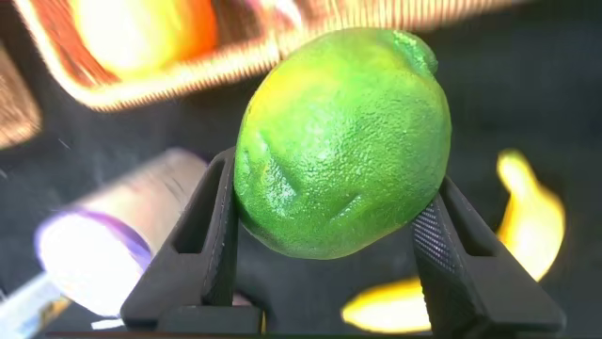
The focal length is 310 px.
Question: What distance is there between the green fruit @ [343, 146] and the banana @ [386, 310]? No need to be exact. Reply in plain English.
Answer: The 3D distance between the green fruit @ [343, 146] and the banana @ [386, 310] comes to 8 inches.

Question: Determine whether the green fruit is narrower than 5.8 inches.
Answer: yes

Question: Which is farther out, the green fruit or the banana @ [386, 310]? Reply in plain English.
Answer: Between the green fruit and the banana @ [386, 310], the one lying at greater depth is the banana.

